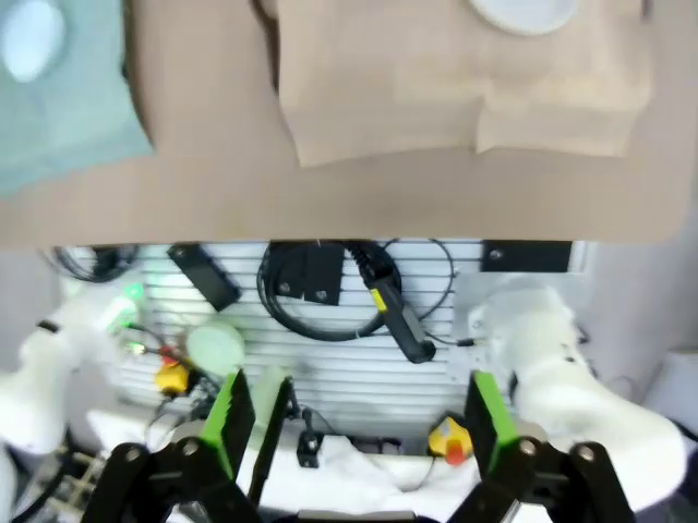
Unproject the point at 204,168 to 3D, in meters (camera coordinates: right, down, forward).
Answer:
(-0.174, -0.121, 0.441)

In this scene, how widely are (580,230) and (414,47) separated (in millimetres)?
284

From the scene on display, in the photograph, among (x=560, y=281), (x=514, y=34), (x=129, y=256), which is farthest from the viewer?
(x=129, y=256)

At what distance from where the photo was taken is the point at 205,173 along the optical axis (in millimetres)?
445

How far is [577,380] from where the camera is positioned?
415 mm

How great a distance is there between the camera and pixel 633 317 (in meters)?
1.455

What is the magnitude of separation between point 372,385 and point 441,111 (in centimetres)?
54.9

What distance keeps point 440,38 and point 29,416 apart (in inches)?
28.00

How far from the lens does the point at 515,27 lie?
0.286m

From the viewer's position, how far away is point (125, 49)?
363 millimetres

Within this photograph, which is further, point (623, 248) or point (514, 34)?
point (623, 248)

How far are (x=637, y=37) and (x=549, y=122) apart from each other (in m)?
0.149

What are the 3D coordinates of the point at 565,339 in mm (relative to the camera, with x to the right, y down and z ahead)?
(304, 98, 497)

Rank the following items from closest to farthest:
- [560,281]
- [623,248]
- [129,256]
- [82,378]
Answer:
[560,281]
[129,256]
[623,248]
[82,378]

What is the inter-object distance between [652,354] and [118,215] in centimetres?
217.1

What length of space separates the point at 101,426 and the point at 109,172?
797 mm

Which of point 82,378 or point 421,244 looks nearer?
point 421,244

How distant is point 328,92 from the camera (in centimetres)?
36.9

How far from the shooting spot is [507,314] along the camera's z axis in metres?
0.570

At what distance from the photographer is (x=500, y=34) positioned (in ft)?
1.077

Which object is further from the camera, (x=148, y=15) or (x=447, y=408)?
(x=447, y=408)

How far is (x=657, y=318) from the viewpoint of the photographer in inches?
56.82

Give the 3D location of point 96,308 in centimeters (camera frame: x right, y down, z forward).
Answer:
(-48.1, 7.4, 64.5)
